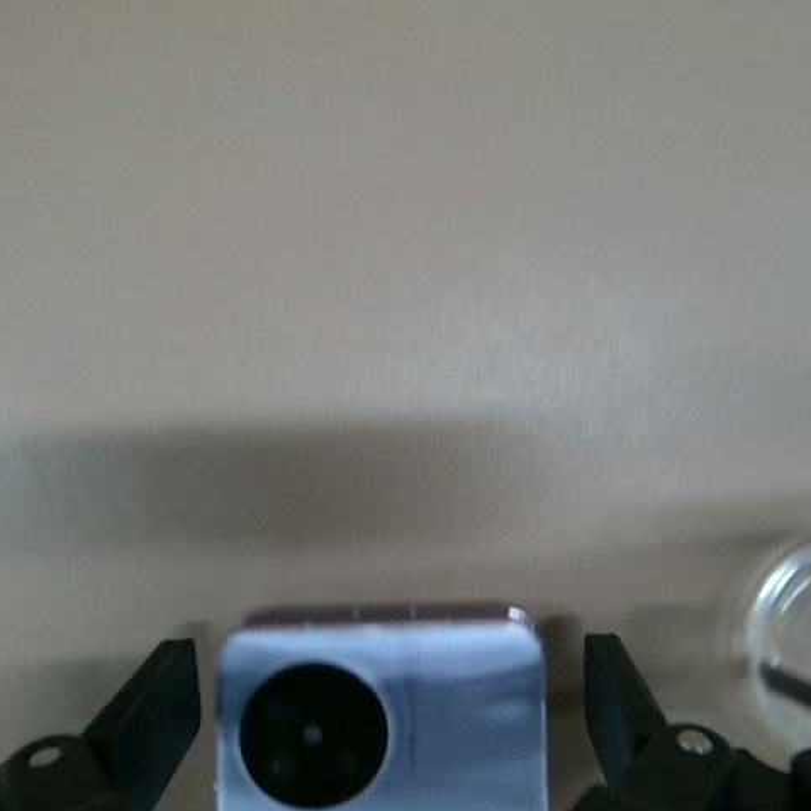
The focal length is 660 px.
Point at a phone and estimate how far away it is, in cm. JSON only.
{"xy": [380, 713], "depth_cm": 14.4}
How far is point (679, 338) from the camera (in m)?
0.17
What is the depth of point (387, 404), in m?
0.16
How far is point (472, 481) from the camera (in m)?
0.16
